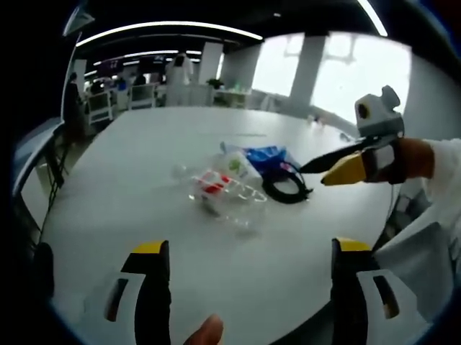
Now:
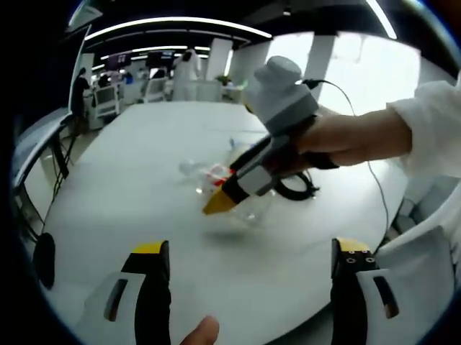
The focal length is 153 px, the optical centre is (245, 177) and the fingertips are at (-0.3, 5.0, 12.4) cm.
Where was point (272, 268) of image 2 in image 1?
[270, 271]
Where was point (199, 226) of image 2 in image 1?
[195, 229]
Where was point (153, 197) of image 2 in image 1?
[146, 203]
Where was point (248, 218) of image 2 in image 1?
[243, 222]
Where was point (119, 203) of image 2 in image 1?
[114, 210]
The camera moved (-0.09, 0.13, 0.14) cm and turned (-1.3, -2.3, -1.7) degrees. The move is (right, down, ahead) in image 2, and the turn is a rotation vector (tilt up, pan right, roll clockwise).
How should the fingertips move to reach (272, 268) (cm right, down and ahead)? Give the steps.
Same point in image 1: (270, 271)
Lens distortion: too large to triangulate
Estimated depth ≈ 17.7 cm
Right of the camera ≈ 3.6 cm
Down from the camera ≈ 12.2 cm
From the fingertips = (right, down, depth) - fingertips = (3.6, 12.2, 17.7) - (-0.3, 5.0, 12.4) = (3.9, 7.2, 5.3) cm
If I closed now, would that point be between the fingertips? no
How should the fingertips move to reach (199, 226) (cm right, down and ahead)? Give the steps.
Same point in image 1: (195, 229)
Lens distortion: small
With the camera's turn undone = (195, 229) rotated by (1.3, 2.3, 1.7) degrees = (201, 223)
Shift in y = 223 - 226 = -3 px, too small to triangulate
Estimated depth ≈ 21.1 cm
Right of the camera ≈ -6.7 cm
Down from the camera ≈ 7.2 cm
From the fingertips = (right, down, depth) - fingertips = (-6.7, 7.2, 21.1) - (-0.3, 5.0, 12.4) = (-6.4, 2.2, 8.7) cm
If I closed now, would that point be between the fingertips? no
